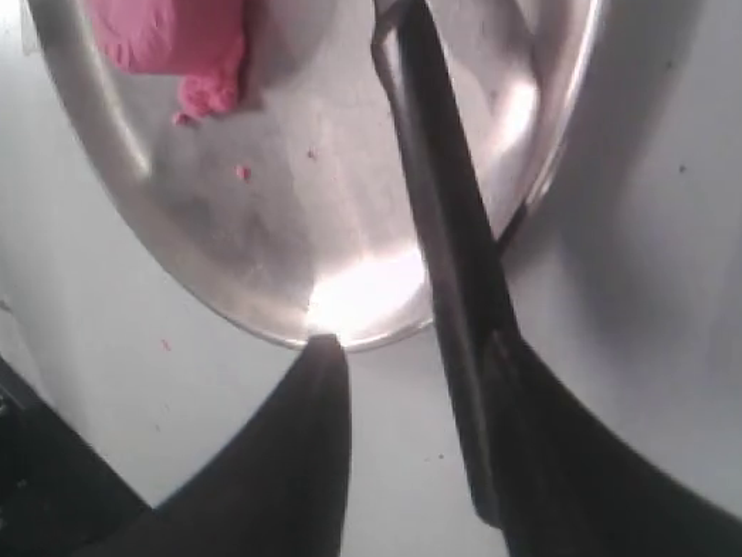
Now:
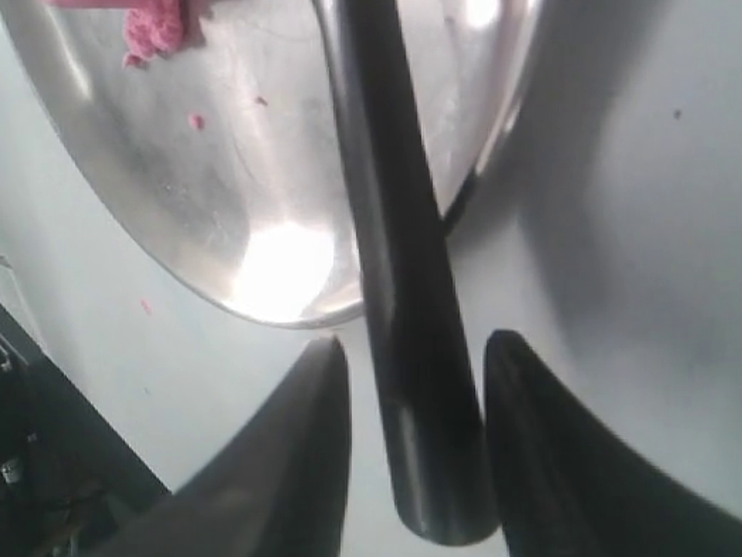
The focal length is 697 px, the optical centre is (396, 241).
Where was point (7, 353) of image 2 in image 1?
[2, 397]
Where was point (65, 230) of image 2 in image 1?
[84, 275]
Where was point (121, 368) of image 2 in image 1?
[131, 408]
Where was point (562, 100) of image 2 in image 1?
[588, 158]
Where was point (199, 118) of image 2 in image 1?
[246, 170]
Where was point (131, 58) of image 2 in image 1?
[182, 118]
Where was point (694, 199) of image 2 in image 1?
[696, 236]
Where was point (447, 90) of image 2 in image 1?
[489, 149]
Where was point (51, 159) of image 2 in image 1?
[77, 207]
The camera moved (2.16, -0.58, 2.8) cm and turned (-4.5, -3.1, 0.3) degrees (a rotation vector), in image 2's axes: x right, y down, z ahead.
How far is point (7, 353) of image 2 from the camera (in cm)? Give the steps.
In image 1: (2, 397)
Lens distortion: small
With the camera's turn undone = (2, 397) rotated by (4.5, 3.1, -0.3) degrees = (56, 339)
Disparity in x = 56 - 7 = 49 px
Pixels from centre = 56 - 396 = -340 px
Depth = (focal length * move right - pixels from centre * move ahead) / disparity = (697 * 2.16 - (-340) * 2.8) / 49 = (1505.52 - (-952)) / 49 = 2457.52 / 49 = 50.2 cm
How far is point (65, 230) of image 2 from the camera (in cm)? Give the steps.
In image 1: (84, 275)
Lens distortion: small
With the camera's turn undone = (84, 275) rotated by (4.5, 3.1, -0.3) degrees = (129, 222)
Disparity in x = 129 - 65 = 64 px
Pixels from centre = 129 - 396 = -267 px
Depth = (focal length * move right - pixels from centre * move ahead) / disparity = (697 * 2.16 - (-267) * 2.8) / 64 = (1505.52 - (-747.6)) / 64 = 2253.12 / 64 = 35.2 cm
